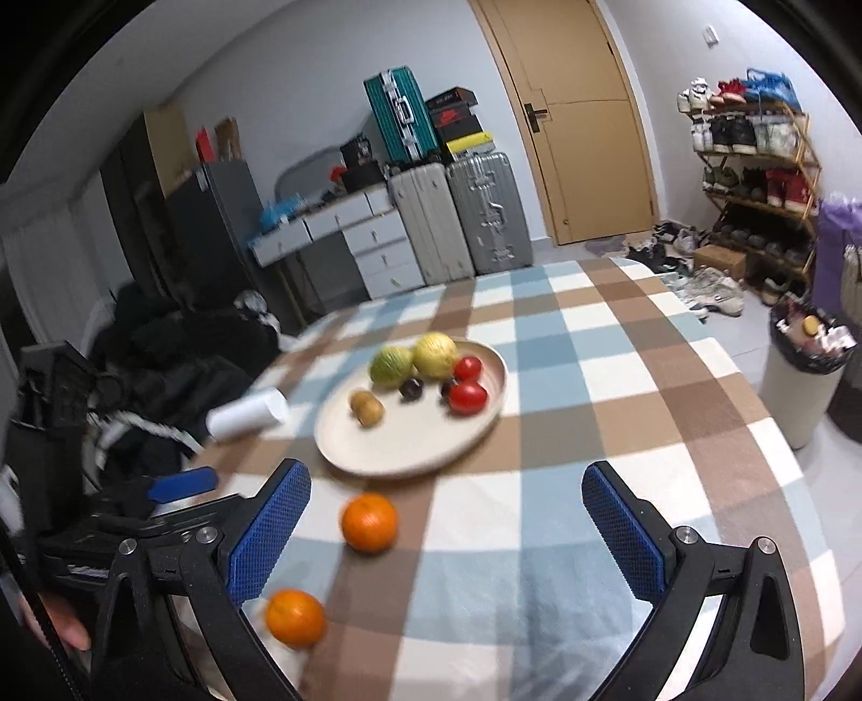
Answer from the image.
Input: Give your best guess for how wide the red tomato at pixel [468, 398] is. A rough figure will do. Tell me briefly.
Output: The red tomato at pixel [468, 398]: about 4 centimetres.
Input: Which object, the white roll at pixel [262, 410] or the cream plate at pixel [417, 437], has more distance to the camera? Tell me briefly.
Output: The white roll is farther.
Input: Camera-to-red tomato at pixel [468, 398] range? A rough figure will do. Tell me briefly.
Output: That's 30 centimetres.
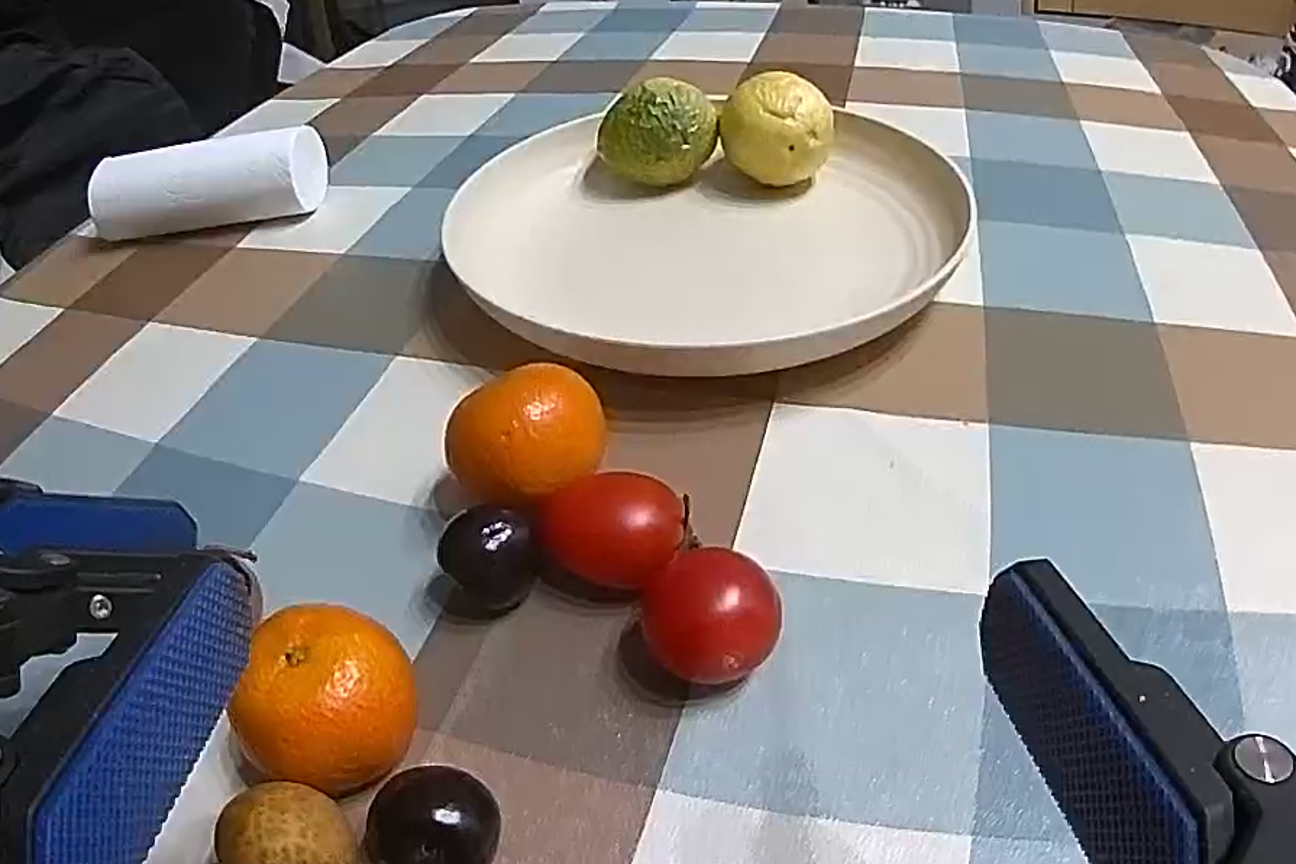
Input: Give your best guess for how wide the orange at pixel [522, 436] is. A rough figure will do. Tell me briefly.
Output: The orange at pixel [522, 436]: about 4 centimetres.
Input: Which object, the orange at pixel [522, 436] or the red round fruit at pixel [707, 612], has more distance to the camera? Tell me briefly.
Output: The orange is farther.
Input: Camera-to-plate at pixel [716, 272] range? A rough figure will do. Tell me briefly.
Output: That's 33 centimetres.
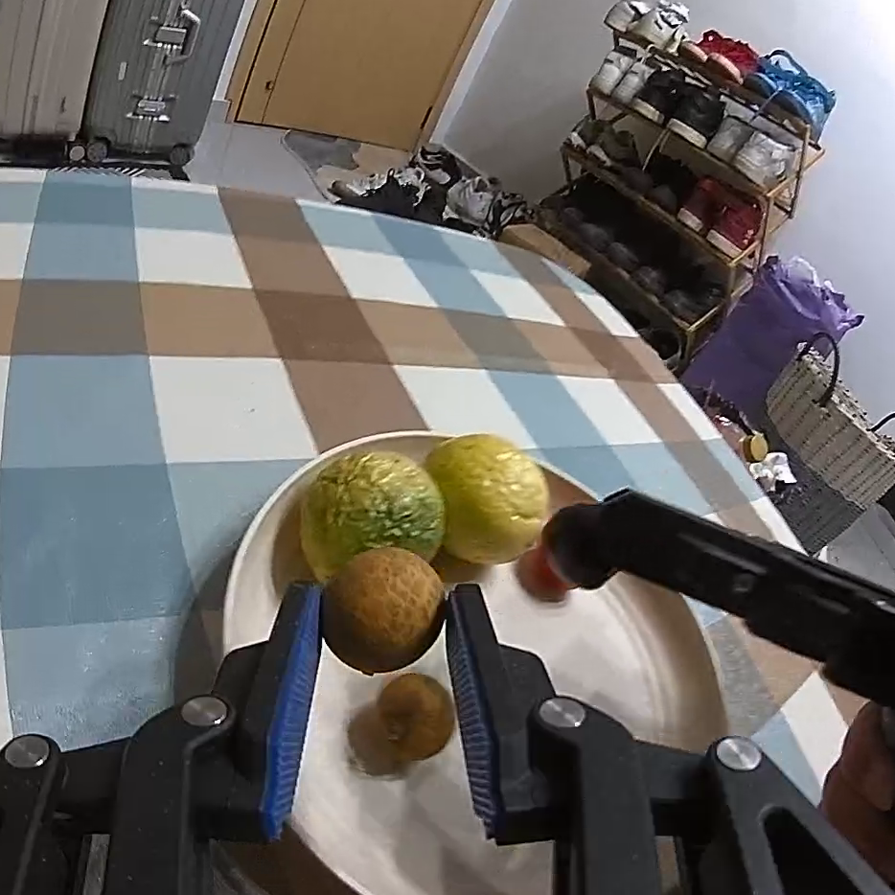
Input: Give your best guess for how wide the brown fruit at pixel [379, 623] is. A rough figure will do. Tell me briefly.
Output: The brown fruit at pixel [379, 623]: about 3 centimetres.
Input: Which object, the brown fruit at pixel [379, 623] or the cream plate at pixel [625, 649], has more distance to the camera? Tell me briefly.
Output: The cream plate is farther.
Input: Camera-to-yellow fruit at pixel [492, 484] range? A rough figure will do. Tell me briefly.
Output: That's 21 centimetres.
